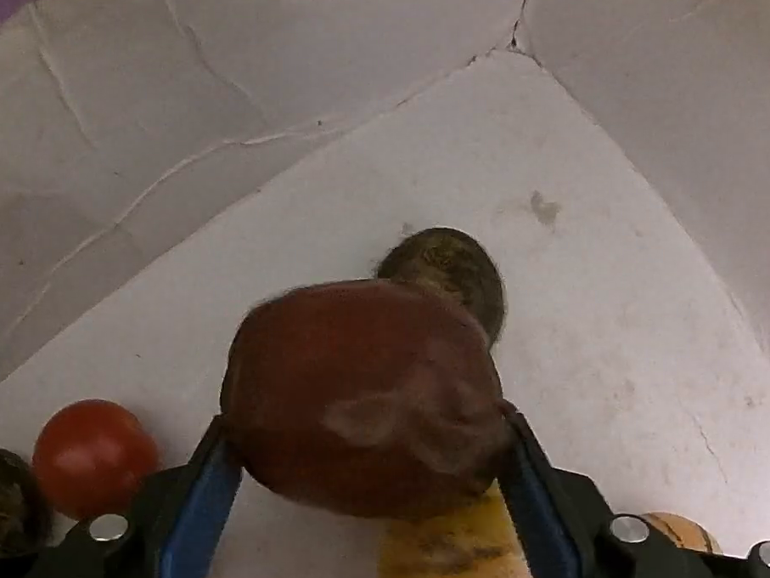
the large dark red fruit at 362,393 width estimate (millimeters): 59
the large dark red fruit at 362,393 or the red tomato at 92,455 farther away: red tomato
3D dist the red tomato at 92,455 to the striped yellow fruit at 451,574 (millimeters): 102
distance from camera to the striped yellow fruit at 451,574 (millimeters): 115
